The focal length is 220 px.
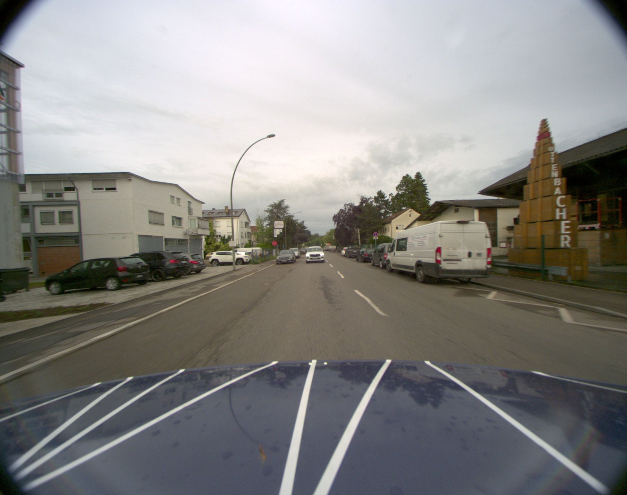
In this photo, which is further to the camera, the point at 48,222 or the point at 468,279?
the point at 48,222

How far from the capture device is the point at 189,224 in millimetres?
31550

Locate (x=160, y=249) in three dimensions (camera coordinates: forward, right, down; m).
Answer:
(25.39, -17.72, -0.11)

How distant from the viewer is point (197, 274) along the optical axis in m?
16.0

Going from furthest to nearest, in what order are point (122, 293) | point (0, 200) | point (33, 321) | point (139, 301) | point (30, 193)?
point (30, 193), point (0, 200), point (122, 293), point (139, 301), point (33, 321)

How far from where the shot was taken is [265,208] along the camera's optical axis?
190ft

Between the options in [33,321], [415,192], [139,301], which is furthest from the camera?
[415,192]

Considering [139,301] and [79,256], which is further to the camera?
[79,256]

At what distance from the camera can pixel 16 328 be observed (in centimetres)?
542

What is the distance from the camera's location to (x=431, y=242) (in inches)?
334

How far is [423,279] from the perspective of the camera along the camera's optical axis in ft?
29.7

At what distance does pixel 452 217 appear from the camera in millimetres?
28539

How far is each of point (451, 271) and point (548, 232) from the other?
175 inches

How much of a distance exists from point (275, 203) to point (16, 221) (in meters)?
48.8

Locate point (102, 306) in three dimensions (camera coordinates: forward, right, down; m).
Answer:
(7.10, -6.85, 1.83)

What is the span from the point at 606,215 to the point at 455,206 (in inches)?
614

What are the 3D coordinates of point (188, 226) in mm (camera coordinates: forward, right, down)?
(31346, -17984, -3333)

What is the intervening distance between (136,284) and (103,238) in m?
16.3

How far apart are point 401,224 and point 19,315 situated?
53185mm

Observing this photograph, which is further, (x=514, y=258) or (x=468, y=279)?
(x=514, y=258)

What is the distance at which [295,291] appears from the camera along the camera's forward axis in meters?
8.63

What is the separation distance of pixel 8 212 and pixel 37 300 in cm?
649

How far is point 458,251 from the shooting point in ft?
26.3
